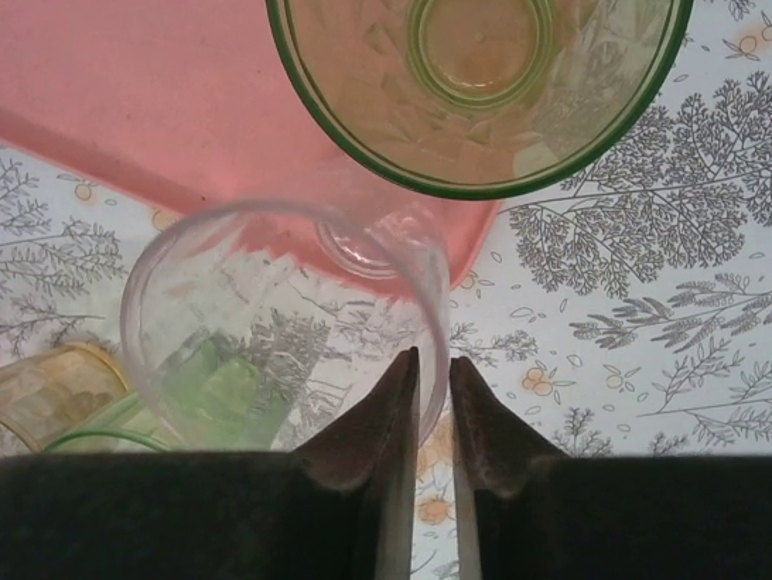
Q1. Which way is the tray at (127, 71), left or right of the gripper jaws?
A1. Should be left.

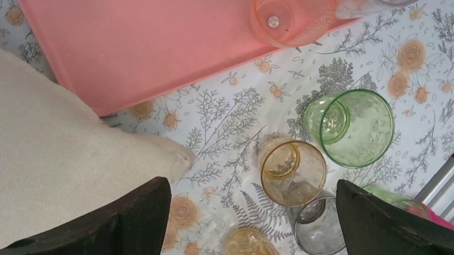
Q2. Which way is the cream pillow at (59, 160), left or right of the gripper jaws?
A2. Should be left.

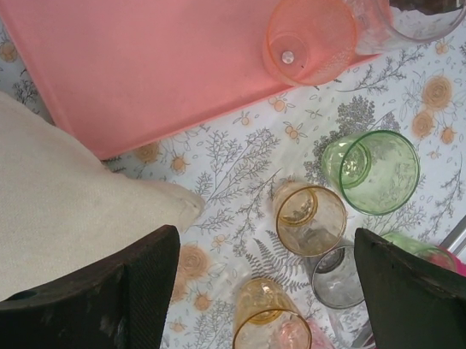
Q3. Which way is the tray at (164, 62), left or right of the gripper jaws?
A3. Should be left.

